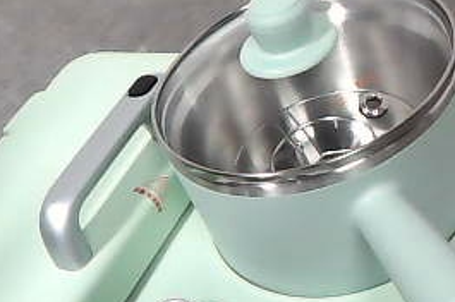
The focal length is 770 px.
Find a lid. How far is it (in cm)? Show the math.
Location: (313, 83)
Opposite edges: (161, 144), (452, 19)
Apparent size = √((452 - 161)² + (144 - 19)²) = 317 px
Physical size ≈ 15.5 cm
Depth = focal length · physical size / apparent size = 770 · 15.5 / 317 = 37.6 cm
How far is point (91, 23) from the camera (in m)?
0.832
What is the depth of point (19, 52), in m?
0.845
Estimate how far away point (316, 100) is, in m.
0.373
